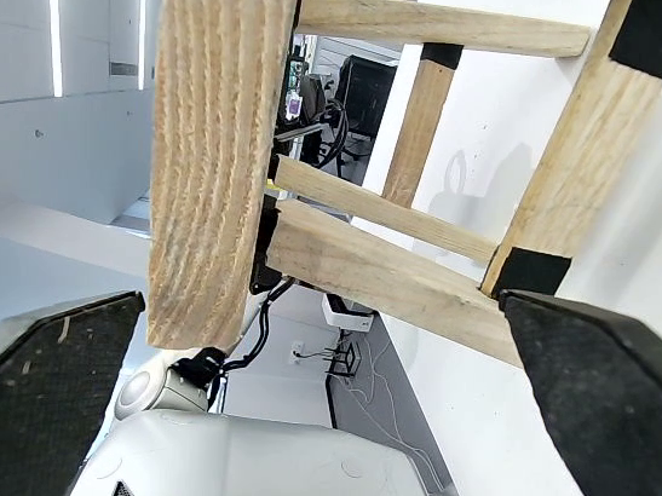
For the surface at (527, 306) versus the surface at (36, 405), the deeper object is the surface at (527, 306).
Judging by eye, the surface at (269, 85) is 103 mm from the camera.
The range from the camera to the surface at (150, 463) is 261 mm.
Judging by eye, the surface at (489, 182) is 344 mm from the camera.
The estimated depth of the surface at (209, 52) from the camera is 102 mm.
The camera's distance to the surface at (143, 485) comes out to 244 mm.
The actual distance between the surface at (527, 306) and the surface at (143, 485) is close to 284 mm.
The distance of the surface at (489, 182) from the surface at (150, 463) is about 365 mm.
